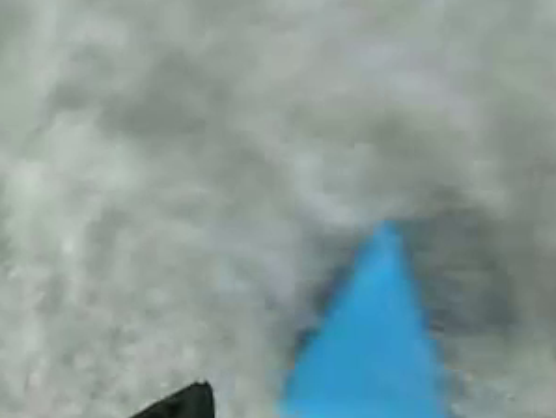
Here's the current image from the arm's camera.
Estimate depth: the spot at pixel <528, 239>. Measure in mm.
I'd estimate 124 mm.

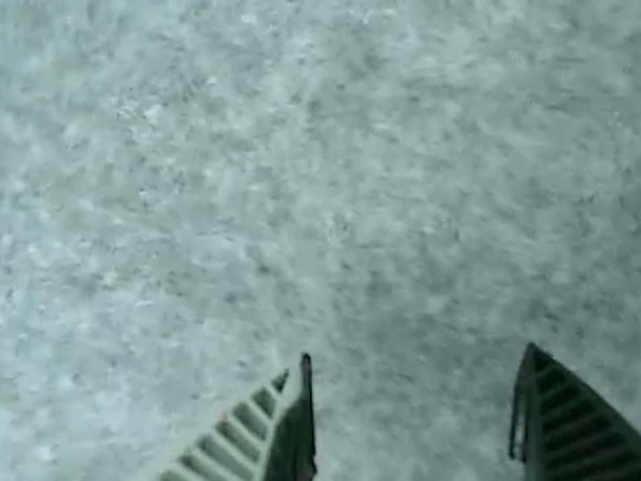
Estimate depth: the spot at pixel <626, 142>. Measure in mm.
I'd estimate 132 mm.

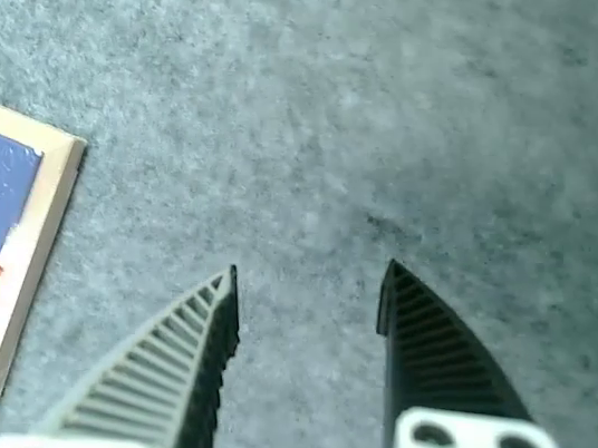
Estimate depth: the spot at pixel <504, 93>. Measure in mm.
I'd estimate 172 mm.

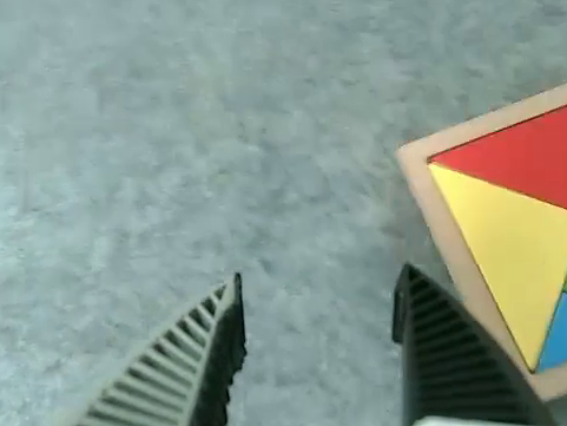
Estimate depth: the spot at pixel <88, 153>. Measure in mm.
I'd estimate 265 mm.

